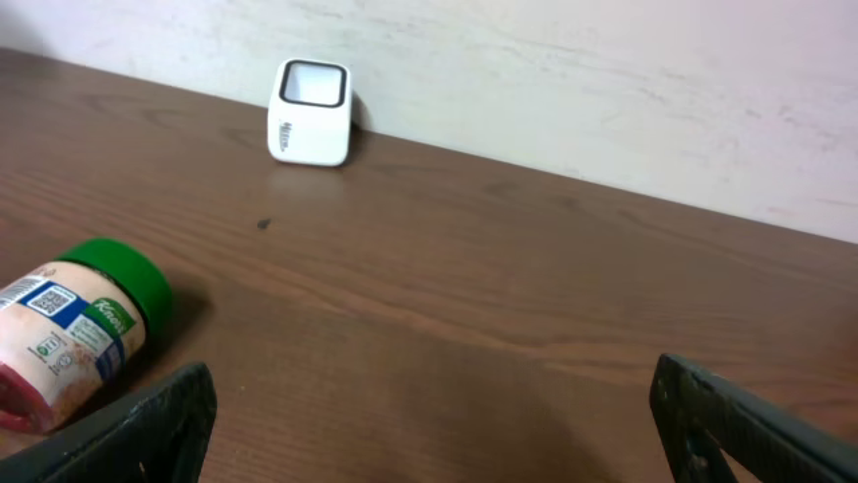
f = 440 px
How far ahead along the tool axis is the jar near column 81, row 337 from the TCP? 94 millimeters
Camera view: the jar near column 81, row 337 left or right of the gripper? left
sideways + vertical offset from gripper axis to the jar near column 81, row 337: 164 millimeters left; 56 millimeters down
